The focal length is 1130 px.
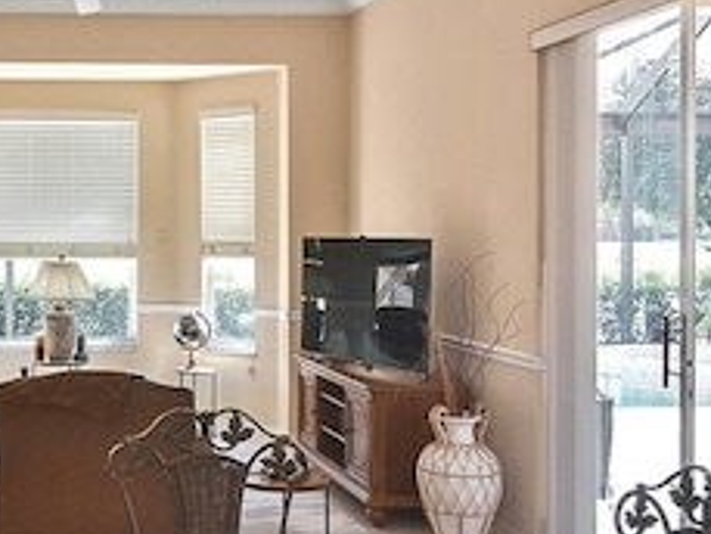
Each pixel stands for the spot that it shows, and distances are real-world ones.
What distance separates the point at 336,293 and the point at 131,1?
2.37 m

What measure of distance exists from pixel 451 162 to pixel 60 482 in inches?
113

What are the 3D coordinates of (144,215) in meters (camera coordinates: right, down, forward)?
(-1.58, -0.38, 8.28)

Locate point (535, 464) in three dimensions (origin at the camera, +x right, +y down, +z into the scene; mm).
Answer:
(773, 875, 5148)

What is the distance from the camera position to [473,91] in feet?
18.6

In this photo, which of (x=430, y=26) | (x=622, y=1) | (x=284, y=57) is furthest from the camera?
(x=284, y=57)

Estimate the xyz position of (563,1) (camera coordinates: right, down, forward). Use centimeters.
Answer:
(83, -109, 485)

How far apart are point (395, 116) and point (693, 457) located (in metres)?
2.95

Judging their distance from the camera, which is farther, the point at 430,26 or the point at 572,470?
the point at 430,26

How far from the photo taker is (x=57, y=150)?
8.14m

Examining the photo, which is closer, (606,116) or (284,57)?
(606,116)

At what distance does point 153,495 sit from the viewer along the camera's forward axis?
3.86m

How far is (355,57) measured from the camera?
7320mm

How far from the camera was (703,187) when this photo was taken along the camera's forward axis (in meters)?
4.30

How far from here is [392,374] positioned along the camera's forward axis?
5858 millimetres

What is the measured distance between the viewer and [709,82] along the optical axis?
4330mm

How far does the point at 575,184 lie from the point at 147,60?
323 cm

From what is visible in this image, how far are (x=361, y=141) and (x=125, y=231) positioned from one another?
6.83 feet

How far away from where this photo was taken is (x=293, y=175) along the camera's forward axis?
740 cm

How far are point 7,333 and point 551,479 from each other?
4.61 meters

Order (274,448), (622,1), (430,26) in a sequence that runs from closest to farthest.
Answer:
(274,448), (622,1), (430,26)

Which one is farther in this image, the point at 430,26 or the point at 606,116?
the point at 430,26

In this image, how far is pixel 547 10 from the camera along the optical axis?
497 centimetres
